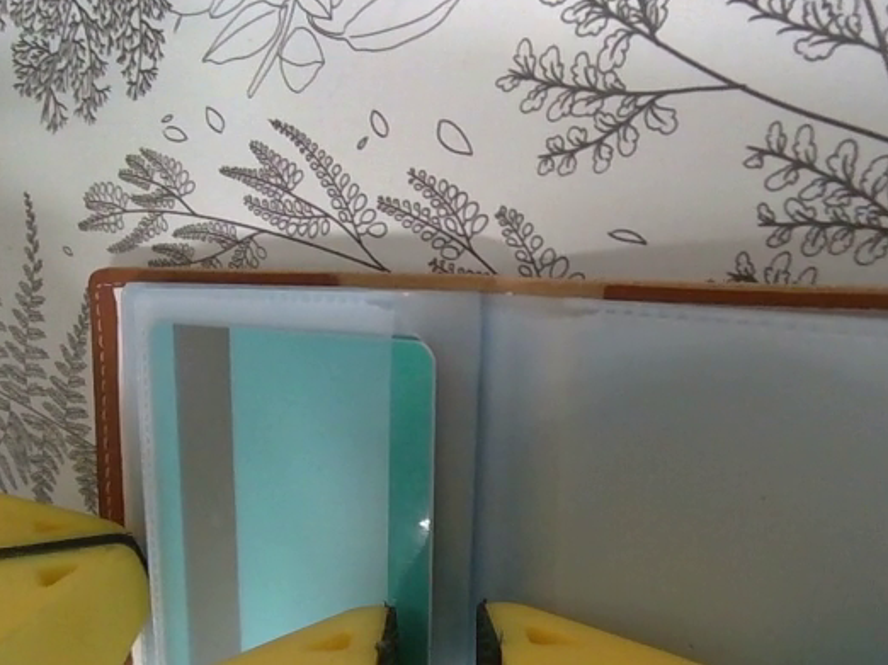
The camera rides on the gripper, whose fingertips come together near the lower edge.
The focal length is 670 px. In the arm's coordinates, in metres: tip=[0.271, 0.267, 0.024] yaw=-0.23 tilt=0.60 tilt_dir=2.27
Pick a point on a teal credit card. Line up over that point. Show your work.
Teal credit card: pixel (291, 446)
Going straight down, the gripper lands at: (438, 635)
Error right in the picture ≈ -0.022 m
Error up in the picture ≈ 0.026 m
Picture right, in the arm's axes = (cos(yaw), sin(yaw)) = (cos(-0.23), sin(-0.23)) = (0.974, -0.228)
Picture up, in the arm's axes = (-sin(yaw), cos(yaw)) = (0.228, 0.974)
Move = error right * picture right + error up * picture up = -0.022 * (0.974, -0.228) + 0.026 * (0.228, 0.974) = (-0.015, 0.030) m
New position = tip + move = (0.271, 0.267) + (-0.015, 0.030) = (0.256, 0.297) m
Distance to move = sqrt((-0.015)^2 + 0.030^2) = 0.034 m
Lined up before moving (within 0.02 m)? 0.034 >= 0.02, so no
